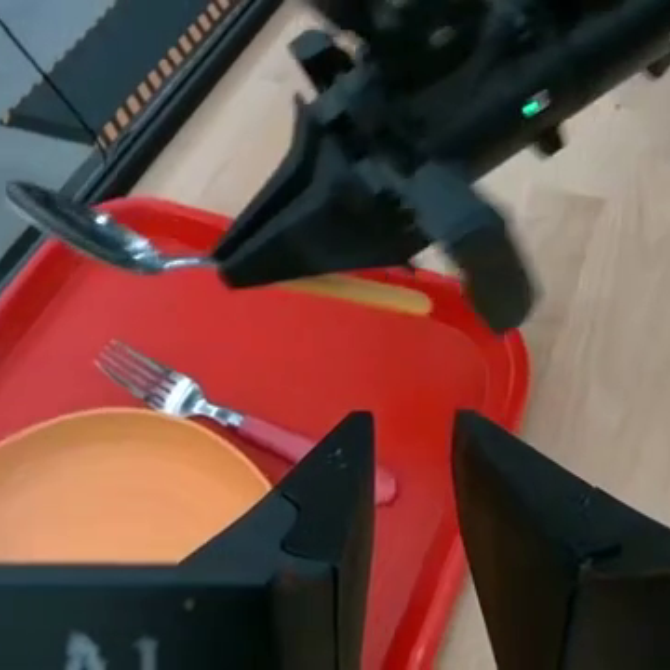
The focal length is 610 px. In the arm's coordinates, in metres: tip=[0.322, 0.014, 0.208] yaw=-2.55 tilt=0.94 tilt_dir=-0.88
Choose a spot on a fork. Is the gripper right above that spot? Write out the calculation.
Fork: pixel (159, 384)
Where the gripper would land: (440, 623)
Offset right in the image: about -0.170 m
Offset up in the image: about 0.143 m
Image right, in the arm's axes = (cos(yaw), sin(yaw)) = (cos(-2.55), sin(-2.55)) = (-0.830, -0.558)
Image up, in the arm's axes = (-sin(yaw), cos(yaw)) = (0.558, -0.830)
Move = offset right * image right + offset up * image up = -0.170 * (-0.830, -0.558) + 0.143 * (0.558, -0.830) = (0.221, -0.024) m
New position = tip + move = (0.322, 0.014) + (0.221, -0.024) = (0.543, -0.010) m
Length of the move = sqrt(0.221^2 + (-0.024)^2) = 0.222 m
Lined up (within 0.02 m)? 0.222 >= 0.02, so no
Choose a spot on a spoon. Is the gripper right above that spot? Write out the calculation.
Spoon: pixel (118, 239)
Where the gripper would land: (440, 623)
Offset right in the image: about -0.114 m
Offset up in the image: about 0.117 m
Image right, in the arm's axes = (cos(yaw), sin(yaw)) = (cos(-2.55), sin(-2.55)) = (-0.830, -0.558)
Image up, in the arm's axes = (-sin(yaw), cos(yaw)) = (0.558, -0.830)
Move = offset right * image right + offset up * image up = -0.114 * (-0.830, -0.558) + 0.117 * (0.558, -0.830) = (0.160, -0.033) m
New position = tip + move = (0.322, 0.014) + (0.160, -0.033) = (0.482, -0.019) m
Length of the move = sqrt(0.160^2 + (-0.033)^2) = 0.163 m
Lined up (within 0.02 m)? 0.163 >= 0.02, so no
